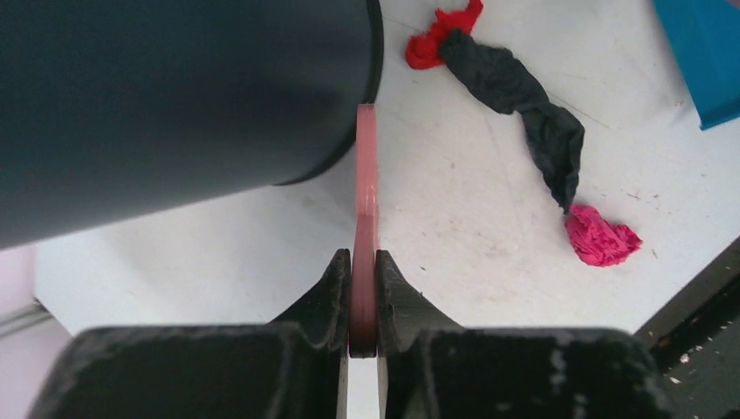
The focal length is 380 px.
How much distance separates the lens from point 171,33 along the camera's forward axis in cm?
13.4

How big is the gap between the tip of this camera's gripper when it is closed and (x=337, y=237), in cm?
20.0

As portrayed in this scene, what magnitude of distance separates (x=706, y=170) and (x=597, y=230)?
67 mm

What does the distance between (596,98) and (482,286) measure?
0.155 metres

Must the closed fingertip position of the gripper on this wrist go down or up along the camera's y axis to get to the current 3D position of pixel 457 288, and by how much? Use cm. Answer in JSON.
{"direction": "down", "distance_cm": 4.6}

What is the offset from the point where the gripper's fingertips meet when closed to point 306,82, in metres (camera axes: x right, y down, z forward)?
(-0.036, -0.092, 0.067)

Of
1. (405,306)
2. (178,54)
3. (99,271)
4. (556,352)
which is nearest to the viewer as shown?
(556,352)

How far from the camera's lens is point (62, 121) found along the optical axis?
109 millimetres

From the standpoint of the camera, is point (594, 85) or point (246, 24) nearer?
point (246, 24)

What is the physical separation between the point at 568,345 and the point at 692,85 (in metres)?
0.250

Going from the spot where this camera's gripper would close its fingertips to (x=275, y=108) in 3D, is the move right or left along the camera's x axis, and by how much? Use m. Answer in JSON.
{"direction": "left", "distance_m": 0.050}

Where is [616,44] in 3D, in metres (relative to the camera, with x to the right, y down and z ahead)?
(0.147, -0.100, 0.223)

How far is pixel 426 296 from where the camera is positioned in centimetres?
32.1

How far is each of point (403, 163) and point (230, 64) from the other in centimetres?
16.7

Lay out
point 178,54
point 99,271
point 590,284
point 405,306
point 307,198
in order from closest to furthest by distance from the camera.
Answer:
1. point 405,306
2. point 178,54
3. point 590,284
4. point 307,198
5. point 99,271

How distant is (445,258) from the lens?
305mm

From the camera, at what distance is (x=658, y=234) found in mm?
237

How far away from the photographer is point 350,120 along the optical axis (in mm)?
288

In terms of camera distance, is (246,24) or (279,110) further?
(279,110)

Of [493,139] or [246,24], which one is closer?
[246,24]

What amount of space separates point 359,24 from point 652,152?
209 mm

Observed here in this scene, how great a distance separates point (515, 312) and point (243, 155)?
229 mm

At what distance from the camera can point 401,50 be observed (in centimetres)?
28.0

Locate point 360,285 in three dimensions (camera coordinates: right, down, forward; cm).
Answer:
(-0.3, 2.1, 10.5)

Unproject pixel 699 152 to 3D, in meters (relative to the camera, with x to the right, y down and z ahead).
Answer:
(0.192, -0.035, 0.218)

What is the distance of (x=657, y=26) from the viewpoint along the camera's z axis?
0.213 m

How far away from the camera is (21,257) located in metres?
0.611
